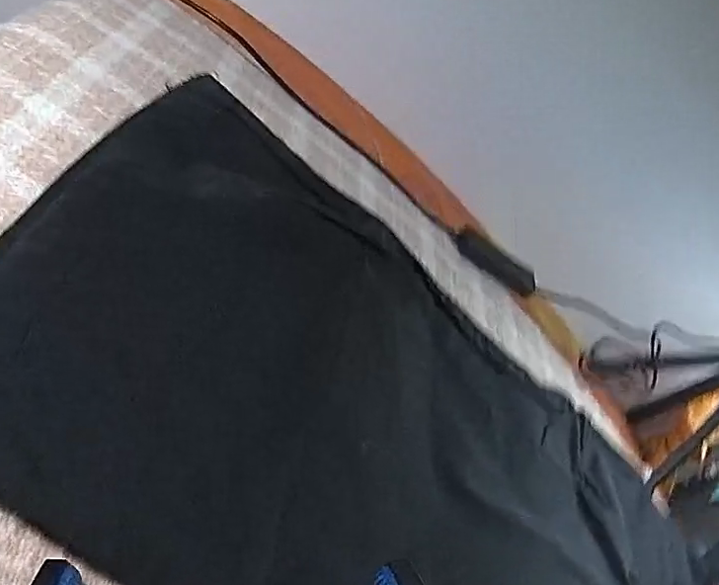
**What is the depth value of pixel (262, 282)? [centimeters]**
19.1 cm.

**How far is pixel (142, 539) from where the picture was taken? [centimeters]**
11.3 cm.

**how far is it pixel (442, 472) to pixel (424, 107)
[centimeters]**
28.3 cm.

